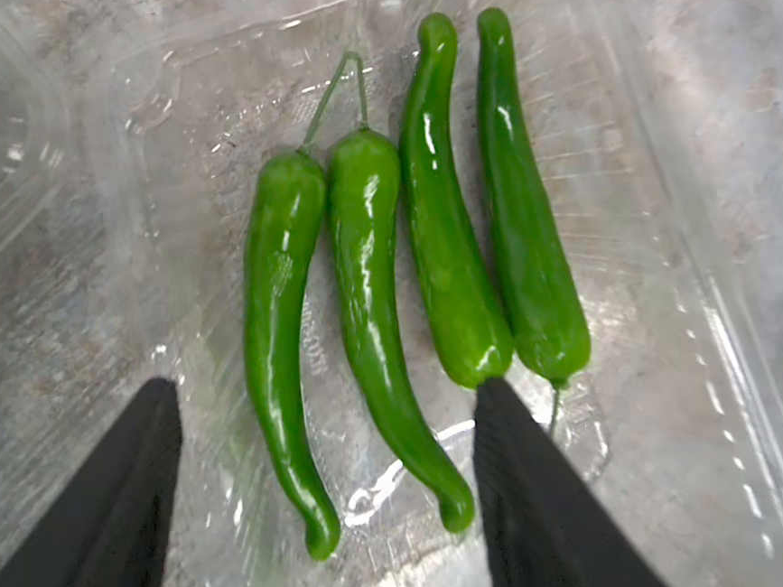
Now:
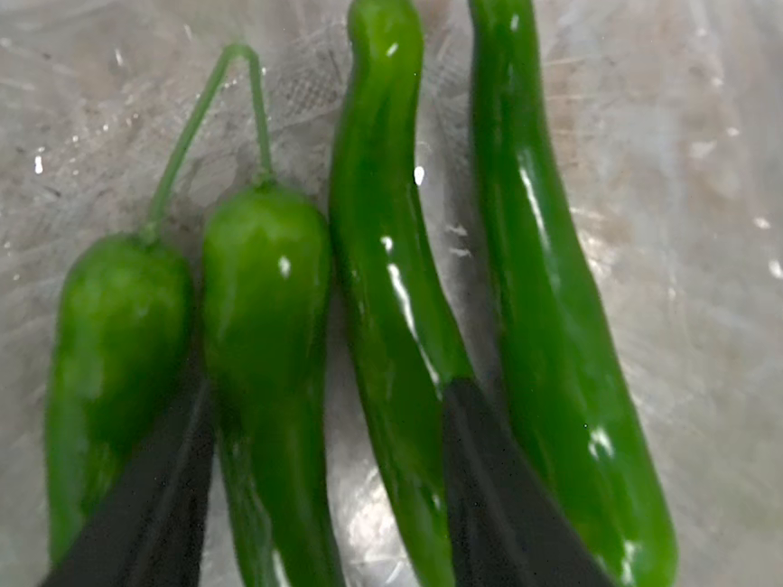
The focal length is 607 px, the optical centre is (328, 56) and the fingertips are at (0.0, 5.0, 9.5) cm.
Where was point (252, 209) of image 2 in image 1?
[361, 137]
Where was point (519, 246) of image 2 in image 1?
[503, 167]
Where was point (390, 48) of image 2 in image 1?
[440, 46]
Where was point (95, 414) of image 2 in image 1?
[283, 238]
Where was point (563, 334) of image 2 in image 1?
[522, 225]
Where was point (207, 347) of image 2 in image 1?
[328, 217]
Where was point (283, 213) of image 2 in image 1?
[376, 141]
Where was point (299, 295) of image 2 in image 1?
[382, 189]
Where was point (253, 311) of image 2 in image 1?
[362, 192]
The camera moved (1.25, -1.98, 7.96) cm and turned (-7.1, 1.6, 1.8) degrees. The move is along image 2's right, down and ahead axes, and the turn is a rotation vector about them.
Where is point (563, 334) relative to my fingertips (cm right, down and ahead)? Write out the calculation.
Same point in image 1: (522, 225)
Lens distortion: small
With the camera's turn undone = (522, 225) rotated by (7.1, -1.6, -1.8) degrees = (503, 140)
Disparity in y = 140 - 334 = -194 px
Pixels from centre = 140 - 56 = 84 px
Depth = (focal length * move down - pixels from centre * move ahead) / disparity = (607 * (-1.98) - 84 * 7.96) / (-194) = (-1201.86 - 668.64) / (-194) = -1870.5 / (-194) = 9.6 cm
Right of the camera ~ 3.7 cm
Down from the camera ~ 4.1 cm
From the fingertips = (right, down, depth) - fingertips = (3.7, 4.1, 9.6) - (0.0, 5.0, 9.5) = (3.7, -0.9, 0.1) cm
Between the fingers? maybe
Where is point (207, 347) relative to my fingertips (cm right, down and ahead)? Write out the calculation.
Same point in image 1: (328, 217)
Lens distortion: small
With the camera's turn undone = (328, 217) rotated by (7.1, -1.6, -1.8) degrees = (315, 139)
Disparity in y = 139 - 347 = -208 px
Pixels from centre = 139 - 56 = 83 px
Depth = (focal length * move down - pixels from centre * move ahead) / disparity = (607 * (-1.98) - 83 * 7.96) / (-208) = (-1201.86 - 660.68) / (-208) = -1862.54 / (-208) = 9.0 cm
Right of the camera ~ -1.8 cm
Down from the camera ~ 4.0 cm
From the fingertips = (right, down, depth) - fingertips = (-1.8, 4.0, 9.0) - (0.0, 5.0, 9.5) = (-1.8, -1.0, -0.5) cm
Between the fingers? maybe
